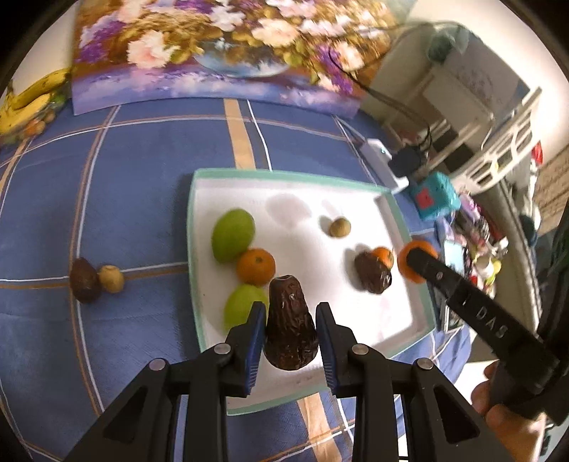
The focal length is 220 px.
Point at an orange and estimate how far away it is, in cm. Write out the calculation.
Pixel: (255, 265)
Endpoints: (236, 267), (275, 267)
Apparent span = 275 - 236 = 39 px
Actual span ≈ 3.5 cm
Depth = focal length × actual span / apparent span = 220 × 3.5 / 39 = 19.7 cm
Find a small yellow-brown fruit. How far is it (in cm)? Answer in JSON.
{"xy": [111, 278], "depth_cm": 14.4}
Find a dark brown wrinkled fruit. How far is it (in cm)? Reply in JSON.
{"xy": [291, 340], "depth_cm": 10.9}
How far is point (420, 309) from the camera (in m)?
0.28
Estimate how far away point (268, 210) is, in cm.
25.0
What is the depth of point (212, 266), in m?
0.20
